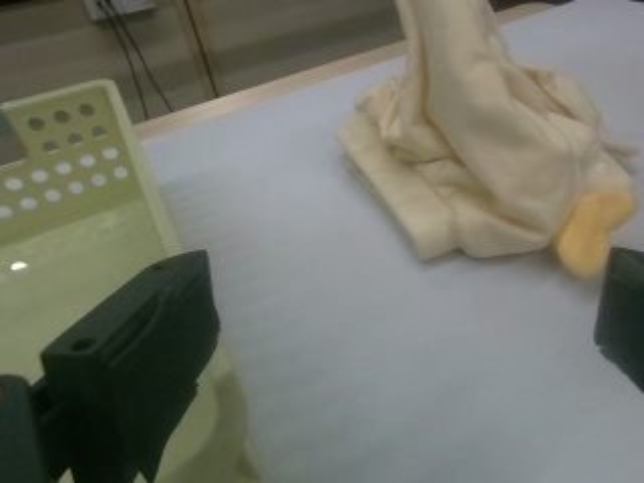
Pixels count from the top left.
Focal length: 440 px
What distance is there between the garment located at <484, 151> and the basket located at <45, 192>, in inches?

Roughly 11.1 inches.

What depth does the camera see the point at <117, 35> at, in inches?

I'd say 49.9 inches.

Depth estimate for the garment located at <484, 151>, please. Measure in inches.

8.4 inches, roughly.

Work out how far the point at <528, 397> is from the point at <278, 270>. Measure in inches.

It comes to 5.7 inches.

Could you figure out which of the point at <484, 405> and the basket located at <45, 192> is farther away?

Farther: the basket located at <45, 192>

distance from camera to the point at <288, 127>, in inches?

Close to 15.3 inches.

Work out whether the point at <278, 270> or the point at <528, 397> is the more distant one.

That's the point at <278, 270>.

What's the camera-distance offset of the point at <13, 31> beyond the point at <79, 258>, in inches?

About 34.3 inches further away.

